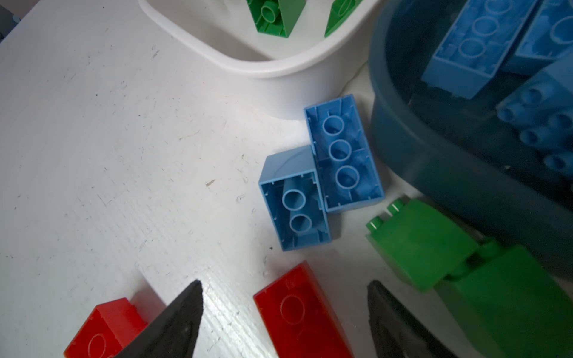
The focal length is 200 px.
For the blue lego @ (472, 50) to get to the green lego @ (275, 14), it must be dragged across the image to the left.
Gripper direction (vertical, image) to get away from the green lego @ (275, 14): down.
